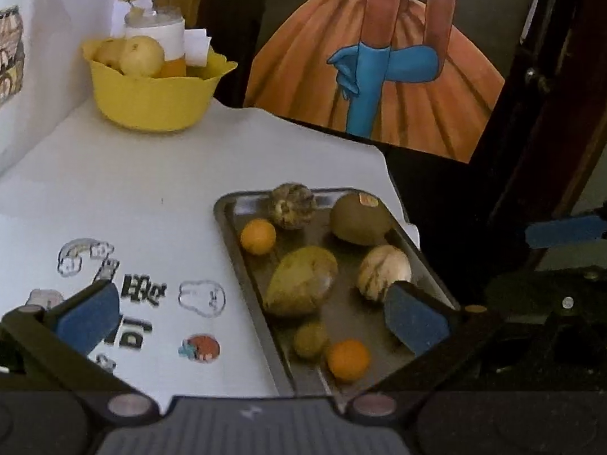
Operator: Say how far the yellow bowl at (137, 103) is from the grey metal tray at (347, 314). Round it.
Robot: 35 centimeters
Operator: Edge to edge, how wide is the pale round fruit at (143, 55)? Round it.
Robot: 5 centimeters
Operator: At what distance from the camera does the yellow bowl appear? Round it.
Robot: 51 centimeters
